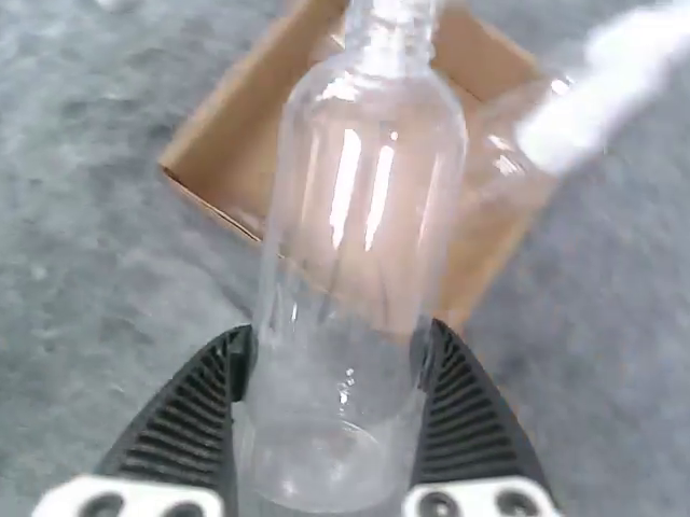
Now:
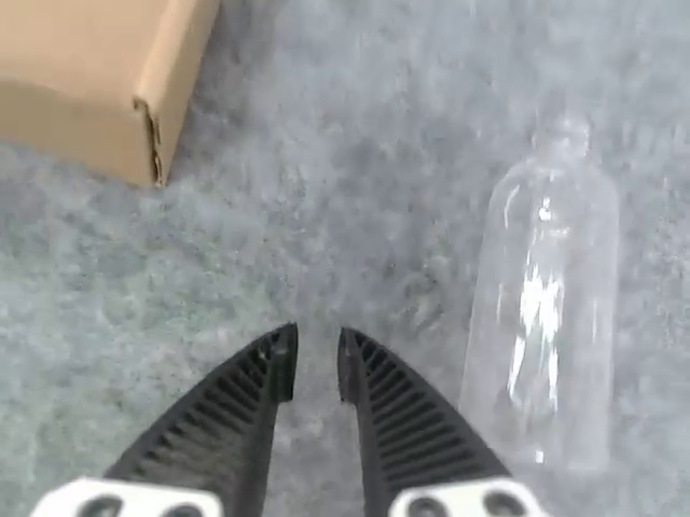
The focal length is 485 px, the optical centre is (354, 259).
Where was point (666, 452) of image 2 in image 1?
out of view
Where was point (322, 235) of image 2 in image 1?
hidden
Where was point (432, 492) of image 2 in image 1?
on the gripper
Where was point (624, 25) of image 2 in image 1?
out of view
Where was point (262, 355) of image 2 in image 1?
on the gripper
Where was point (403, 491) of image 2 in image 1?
on the gripper
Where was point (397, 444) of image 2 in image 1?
on the gripper
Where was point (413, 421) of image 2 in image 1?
on the gripper
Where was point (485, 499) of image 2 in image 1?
on the gripper
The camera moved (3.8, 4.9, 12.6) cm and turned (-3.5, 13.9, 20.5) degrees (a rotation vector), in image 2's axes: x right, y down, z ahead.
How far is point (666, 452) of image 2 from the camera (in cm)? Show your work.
In image 1: out of view, so can't triangulate
Depth by eye ≈ 18.8 cm
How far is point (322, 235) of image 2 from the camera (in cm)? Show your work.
In image 1: hidden, so can't triangulate
Depth by eye ≈ 15.8 cm
